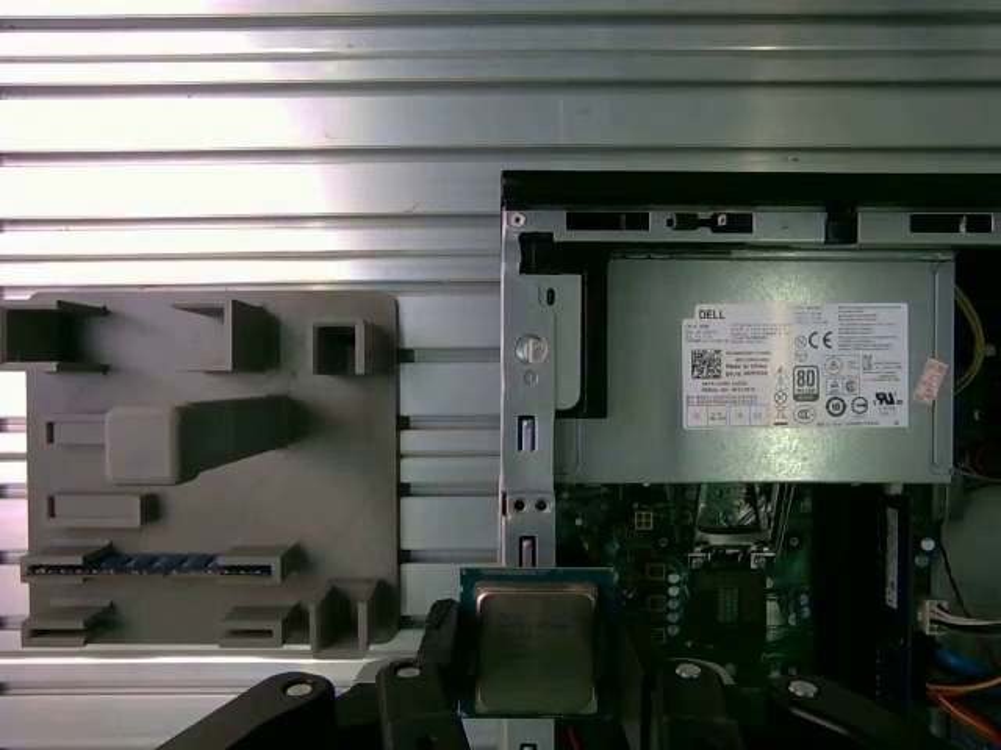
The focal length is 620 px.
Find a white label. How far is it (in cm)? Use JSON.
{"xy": [762, 366], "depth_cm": 20.9}
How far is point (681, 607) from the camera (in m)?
0.350
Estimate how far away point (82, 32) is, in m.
0.367
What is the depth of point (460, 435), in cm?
36.7
